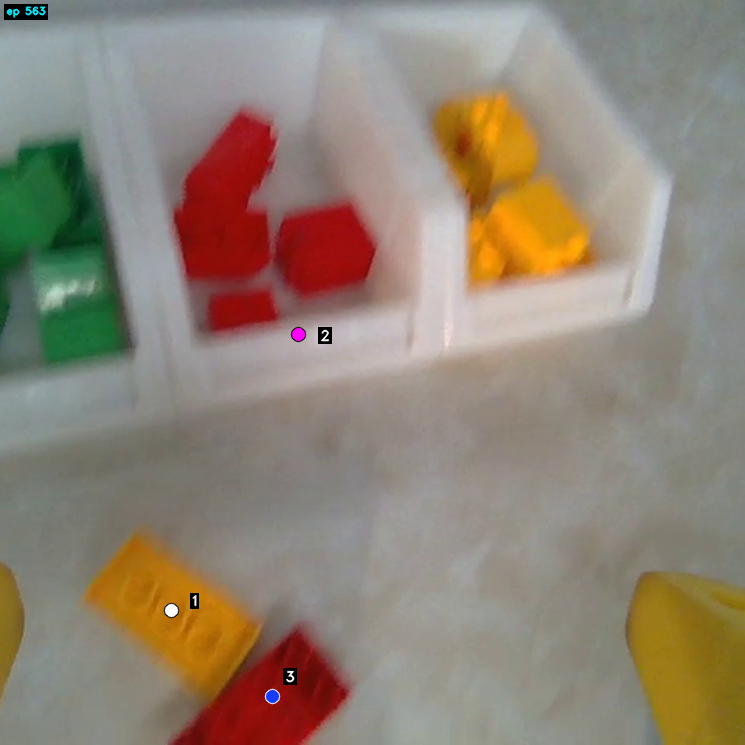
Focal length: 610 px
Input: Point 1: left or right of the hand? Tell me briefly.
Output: Left!
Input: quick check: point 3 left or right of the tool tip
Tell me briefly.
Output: Looks like left.
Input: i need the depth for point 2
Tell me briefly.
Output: That's 259 mm.
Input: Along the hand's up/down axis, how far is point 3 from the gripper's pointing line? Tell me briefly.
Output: Nudge it 124 mm down.
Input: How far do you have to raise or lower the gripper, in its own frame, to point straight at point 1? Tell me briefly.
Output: It's 111 mm down.
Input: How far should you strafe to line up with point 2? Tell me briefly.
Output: 11 mm left, approximately.
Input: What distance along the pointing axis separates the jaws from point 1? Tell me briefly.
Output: That'd be 101 mm.
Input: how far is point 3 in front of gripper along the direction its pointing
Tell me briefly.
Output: Something like 75 mm.
